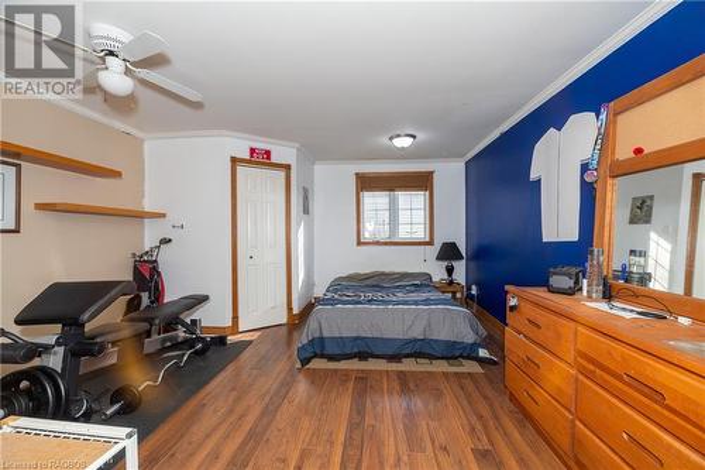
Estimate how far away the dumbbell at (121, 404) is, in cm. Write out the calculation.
Endpoints: (101, 412), (141, 401)
True size ≈ 30.2 cm
Size in the image = √((141 - 101)² + (412 - 401)²) = 41 px
Focal length ≈ 300 px
Depth = focal length · true size / size in the image = 300 · 30.2 / 41 = 221.0 cm
